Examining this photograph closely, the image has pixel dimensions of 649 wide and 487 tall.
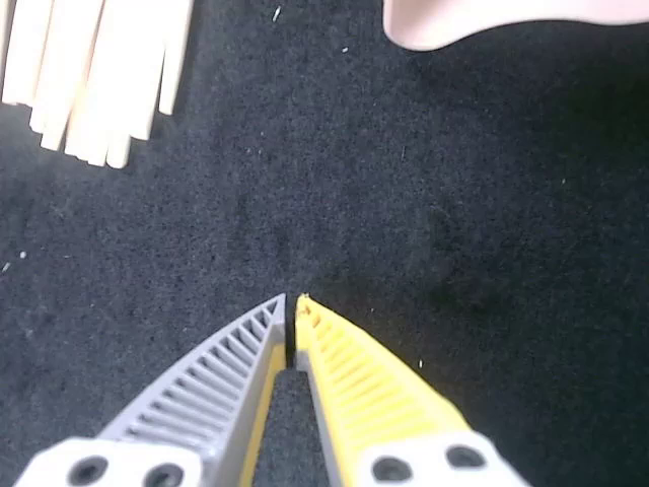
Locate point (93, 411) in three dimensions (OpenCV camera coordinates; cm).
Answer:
(-6.8, 5.4, 14.4)

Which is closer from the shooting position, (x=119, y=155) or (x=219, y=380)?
(x=219, y=380)

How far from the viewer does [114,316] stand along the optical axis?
0.145 m

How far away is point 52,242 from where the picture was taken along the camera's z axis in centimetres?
14.9

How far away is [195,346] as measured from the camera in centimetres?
14.0

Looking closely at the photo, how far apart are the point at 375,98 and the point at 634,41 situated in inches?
2.90

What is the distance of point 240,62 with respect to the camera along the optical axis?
0.144m

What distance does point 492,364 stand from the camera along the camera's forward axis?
12.9 cm

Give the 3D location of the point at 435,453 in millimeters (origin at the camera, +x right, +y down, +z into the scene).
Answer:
(19, 34, 74)

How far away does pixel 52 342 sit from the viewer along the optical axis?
14.7 centimetres

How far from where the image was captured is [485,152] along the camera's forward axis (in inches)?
5.23

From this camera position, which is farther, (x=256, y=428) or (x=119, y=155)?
(x=119, y=155)

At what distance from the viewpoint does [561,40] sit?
13.2 centimetres

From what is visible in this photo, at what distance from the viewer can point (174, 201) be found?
14.4 cm

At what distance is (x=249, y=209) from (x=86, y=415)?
0.082m

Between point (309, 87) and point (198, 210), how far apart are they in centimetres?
5.1

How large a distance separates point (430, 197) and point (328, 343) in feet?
0.180

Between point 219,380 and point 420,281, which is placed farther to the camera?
point 420,281

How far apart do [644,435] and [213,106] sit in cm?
15.4

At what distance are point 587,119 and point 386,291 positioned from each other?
74 mm

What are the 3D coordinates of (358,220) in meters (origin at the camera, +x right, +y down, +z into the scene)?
(0.013, -0.005, 0.136)
